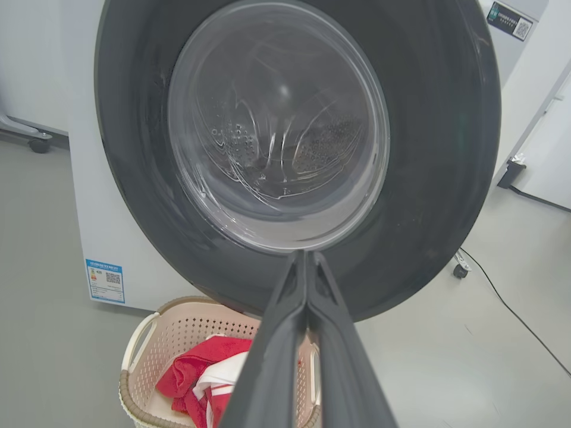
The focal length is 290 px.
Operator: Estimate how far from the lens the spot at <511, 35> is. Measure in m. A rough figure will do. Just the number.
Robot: 0.34
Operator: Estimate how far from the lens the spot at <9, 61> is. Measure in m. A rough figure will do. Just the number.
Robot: 0.87
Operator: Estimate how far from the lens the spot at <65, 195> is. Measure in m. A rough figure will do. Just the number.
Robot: 0.77
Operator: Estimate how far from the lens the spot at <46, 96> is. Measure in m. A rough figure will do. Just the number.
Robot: 0.92
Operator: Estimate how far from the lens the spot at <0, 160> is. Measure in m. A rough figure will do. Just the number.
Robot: 0.80
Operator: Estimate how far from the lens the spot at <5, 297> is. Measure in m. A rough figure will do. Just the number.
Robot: 0.48
